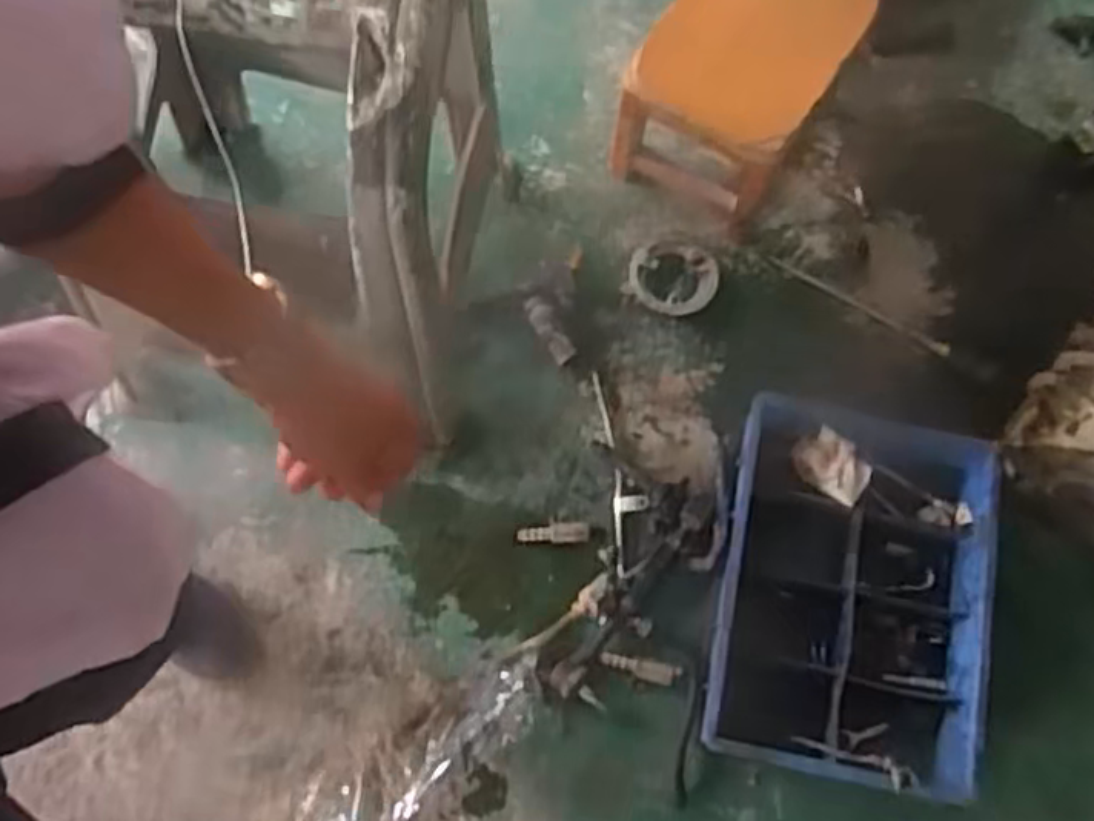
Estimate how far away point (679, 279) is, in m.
1.412
